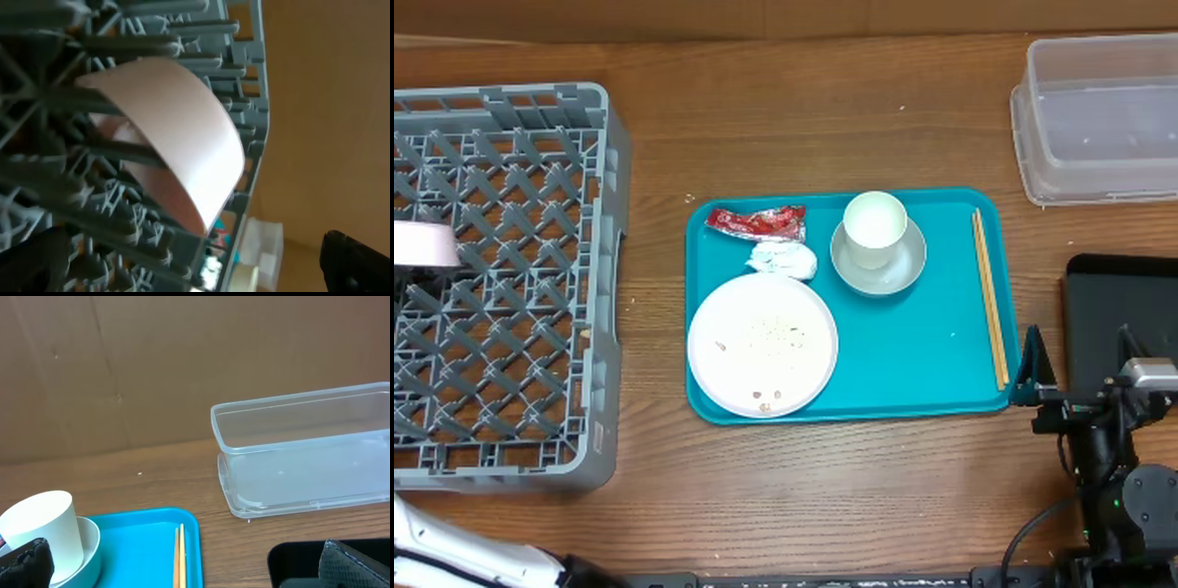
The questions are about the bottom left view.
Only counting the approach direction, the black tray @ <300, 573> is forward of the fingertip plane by 0.134 meters.
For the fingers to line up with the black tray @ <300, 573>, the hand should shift 0.116 meters right.
